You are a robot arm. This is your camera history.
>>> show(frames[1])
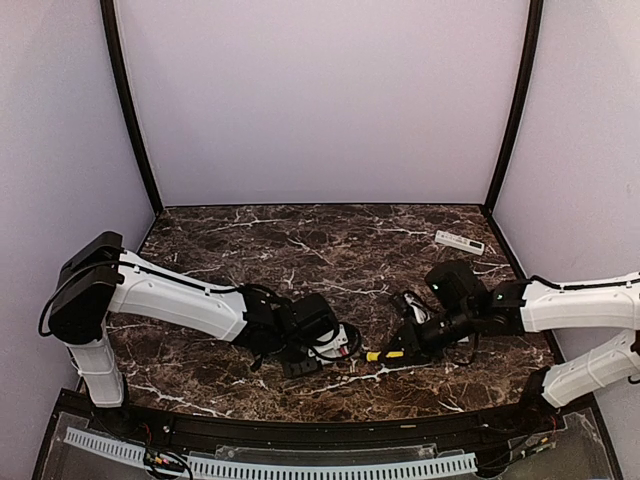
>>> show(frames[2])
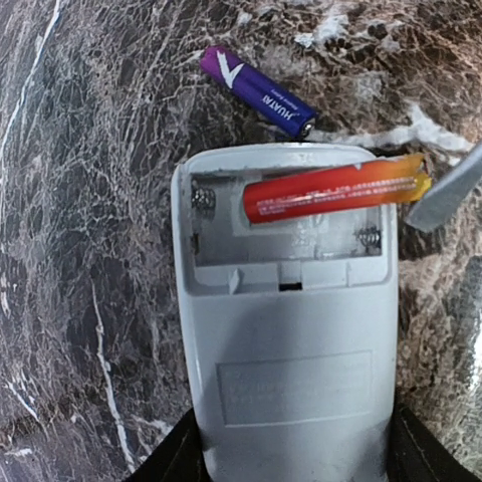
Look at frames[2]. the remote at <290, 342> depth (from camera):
78 mm
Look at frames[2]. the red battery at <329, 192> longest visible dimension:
43 mm
